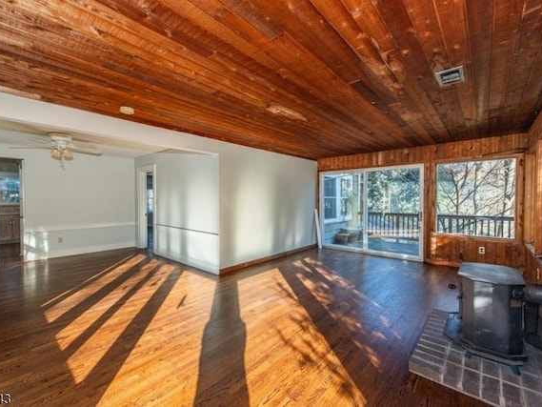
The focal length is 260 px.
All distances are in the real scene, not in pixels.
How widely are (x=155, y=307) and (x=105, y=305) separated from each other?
0.66 meters

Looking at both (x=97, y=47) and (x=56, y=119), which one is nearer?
(x=97, y=47)

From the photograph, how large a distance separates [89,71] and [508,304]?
393cm

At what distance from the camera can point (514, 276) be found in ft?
7.43

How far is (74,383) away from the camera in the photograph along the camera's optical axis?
1.88 m

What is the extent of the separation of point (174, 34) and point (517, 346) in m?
3.54

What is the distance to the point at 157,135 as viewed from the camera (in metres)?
3.72

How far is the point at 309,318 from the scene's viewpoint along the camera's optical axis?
9.74 ft

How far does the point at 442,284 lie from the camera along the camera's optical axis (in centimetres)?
417

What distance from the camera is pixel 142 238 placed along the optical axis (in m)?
7.01

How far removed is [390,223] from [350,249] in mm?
1164

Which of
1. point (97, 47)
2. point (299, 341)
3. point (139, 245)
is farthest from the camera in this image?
point (139, 245)

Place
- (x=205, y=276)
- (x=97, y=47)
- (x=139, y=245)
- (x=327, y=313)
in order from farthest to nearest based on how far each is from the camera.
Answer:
(x=139, y=245)
(x=205, y=276)
(x=327, y=313)
(x=97, y=47)

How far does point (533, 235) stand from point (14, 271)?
27.7ft

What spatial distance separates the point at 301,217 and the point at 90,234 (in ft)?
17.3

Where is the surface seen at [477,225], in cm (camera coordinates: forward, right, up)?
(517, 401, -43)

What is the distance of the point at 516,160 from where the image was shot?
4.72 metres

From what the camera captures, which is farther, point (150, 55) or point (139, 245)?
point (139, 245)

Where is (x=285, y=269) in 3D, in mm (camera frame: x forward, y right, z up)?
(5009, 269, -1263)

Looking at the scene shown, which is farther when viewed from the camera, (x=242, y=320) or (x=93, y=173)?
(x=93, y=173)

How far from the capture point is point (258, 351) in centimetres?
235

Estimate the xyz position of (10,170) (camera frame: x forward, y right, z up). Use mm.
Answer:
(7184, -7384, 945)

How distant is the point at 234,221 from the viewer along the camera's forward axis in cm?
496
